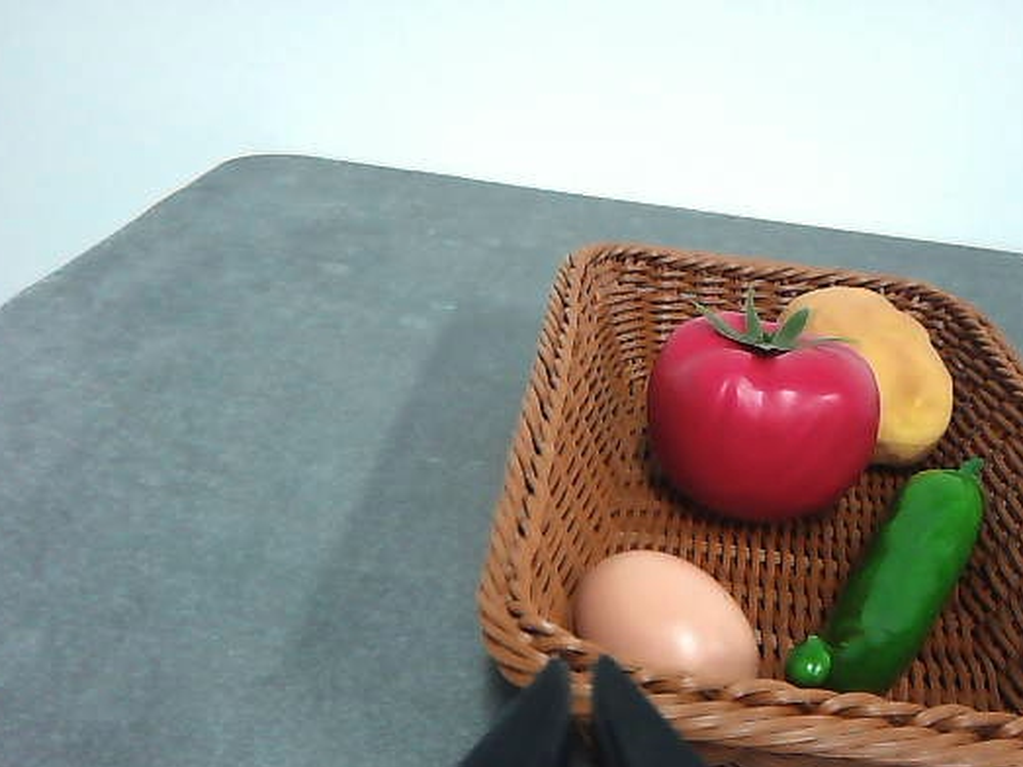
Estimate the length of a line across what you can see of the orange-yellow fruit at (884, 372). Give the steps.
Actual size ≈ 8.5 cm
Edges: (829, 288), (933, 447)
Size in pixels = √((933 - 829)² + (447 - 288)²) = 190 px
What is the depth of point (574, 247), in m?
0.62
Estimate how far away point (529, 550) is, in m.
0.24
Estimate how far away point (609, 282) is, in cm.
43.0
